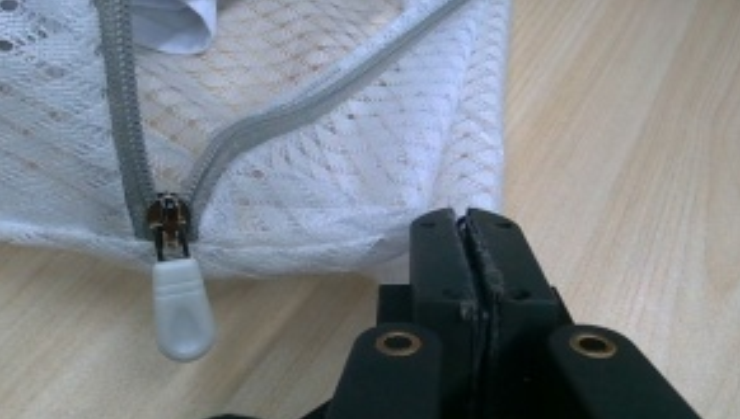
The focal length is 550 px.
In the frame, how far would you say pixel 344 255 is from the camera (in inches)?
4.44

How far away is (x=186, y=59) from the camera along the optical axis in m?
0.153

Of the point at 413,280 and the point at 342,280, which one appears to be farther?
the point at 342,280

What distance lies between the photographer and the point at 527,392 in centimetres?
7.5

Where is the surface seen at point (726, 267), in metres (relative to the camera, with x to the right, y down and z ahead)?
(0.098, 0.016, 0.145)

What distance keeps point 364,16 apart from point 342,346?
4.07 inches

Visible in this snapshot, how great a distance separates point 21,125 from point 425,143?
0.294 feet

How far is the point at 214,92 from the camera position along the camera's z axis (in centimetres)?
14.6

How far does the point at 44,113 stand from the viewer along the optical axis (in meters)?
0.113

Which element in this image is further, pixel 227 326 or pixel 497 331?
pixel 227 326

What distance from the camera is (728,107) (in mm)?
175

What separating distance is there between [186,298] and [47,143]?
1.81 inches

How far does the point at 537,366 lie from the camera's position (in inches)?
2.87

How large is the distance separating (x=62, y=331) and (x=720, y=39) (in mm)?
222

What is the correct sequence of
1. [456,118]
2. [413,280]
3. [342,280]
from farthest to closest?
1. [456,118]
2. [342,280]
3. [413,280]

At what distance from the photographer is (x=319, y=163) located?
5.37 inches

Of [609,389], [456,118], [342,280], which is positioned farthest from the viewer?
[456,118]

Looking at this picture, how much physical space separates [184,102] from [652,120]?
0.450 ft

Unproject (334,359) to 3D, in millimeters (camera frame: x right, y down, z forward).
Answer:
(-8, 33, 122)

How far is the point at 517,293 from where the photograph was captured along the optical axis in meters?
0.077

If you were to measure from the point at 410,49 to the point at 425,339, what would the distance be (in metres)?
0.119

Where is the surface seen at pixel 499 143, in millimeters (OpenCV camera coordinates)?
(36, -18, 153)

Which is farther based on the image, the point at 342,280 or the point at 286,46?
the point at 286,46
